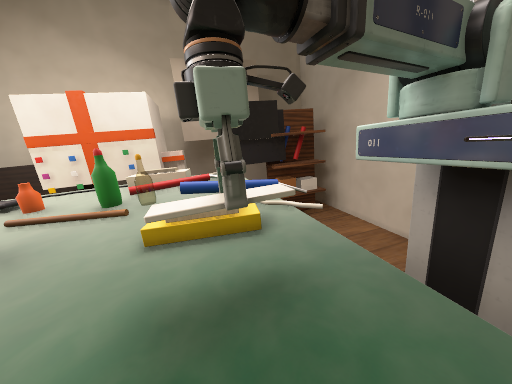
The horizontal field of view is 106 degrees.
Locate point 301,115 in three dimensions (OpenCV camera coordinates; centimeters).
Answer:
(55.3, -93.0, 236.8)

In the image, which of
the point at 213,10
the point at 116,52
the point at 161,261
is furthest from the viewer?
the point at 116,52

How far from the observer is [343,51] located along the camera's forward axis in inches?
11.02

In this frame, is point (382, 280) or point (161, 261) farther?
point (161, 261)

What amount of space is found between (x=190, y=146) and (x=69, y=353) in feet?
9.07

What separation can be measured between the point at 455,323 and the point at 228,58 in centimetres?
31.7

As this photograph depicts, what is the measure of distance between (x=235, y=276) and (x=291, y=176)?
91.24 inches

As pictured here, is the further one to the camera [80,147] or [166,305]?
[80,147]

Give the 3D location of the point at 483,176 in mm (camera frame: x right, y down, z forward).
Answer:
(549, -37, 470)

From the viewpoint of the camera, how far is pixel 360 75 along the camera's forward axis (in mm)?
1938

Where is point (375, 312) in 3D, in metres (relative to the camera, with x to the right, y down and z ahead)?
(0.113, 0.114, 0.184)

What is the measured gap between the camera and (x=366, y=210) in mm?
2132

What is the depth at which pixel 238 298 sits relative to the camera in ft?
0.71

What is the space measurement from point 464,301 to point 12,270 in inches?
40.44

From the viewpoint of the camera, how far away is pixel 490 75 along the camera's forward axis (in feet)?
1.07

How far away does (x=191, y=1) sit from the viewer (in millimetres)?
191

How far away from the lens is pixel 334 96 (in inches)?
91.68

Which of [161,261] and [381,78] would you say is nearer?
[161,261]

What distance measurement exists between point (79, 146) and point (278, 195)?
2.14 metres

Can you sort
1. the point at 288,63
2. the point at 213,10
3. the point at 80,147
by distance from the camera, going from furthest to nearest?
the point at 288,63
the point at 80,147
the point at 213,10

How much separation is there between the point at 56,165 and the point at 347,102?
112.38 inches

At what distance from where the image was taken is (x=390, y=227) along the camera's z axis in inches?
74.05

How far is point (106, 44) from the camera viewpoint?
224.1 cm
